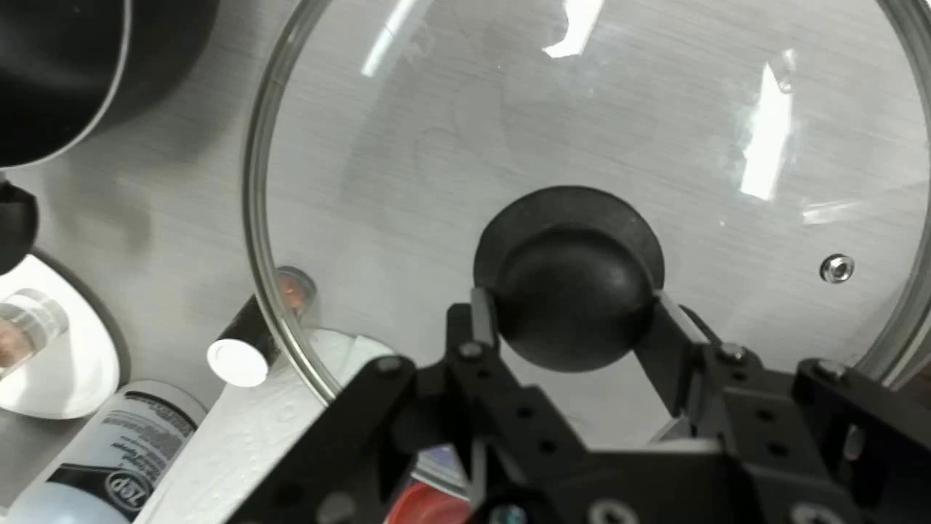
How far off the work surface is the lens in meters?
About 0.332 meters
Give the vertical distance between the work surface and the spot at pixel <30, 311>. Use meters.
About 0.030 meters
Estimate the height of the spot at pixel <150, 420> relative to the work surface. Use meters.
About 0.039 meters
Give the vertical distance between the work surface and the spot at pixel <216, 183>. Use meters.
About 0.000 meters
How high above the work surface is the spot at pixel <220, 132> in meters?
About 0.000 meters
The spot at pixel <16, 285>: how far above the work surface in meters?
About 0.016 meters
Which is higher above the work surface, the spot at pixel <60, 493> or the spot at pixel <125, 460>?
The spot at pixel <60, 493>
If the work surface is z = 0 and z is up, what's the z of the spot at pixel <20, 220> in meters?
About 0.099 meters
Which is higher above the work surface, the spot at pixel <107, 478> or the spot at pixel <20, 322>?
The spot at pixel <107, 478>
